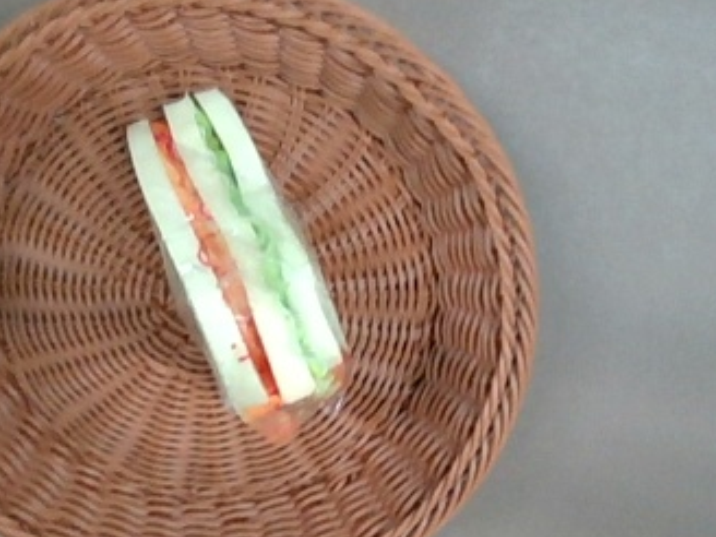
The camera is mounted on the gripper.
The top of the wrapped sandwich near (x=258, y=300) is 125 mm above the table.
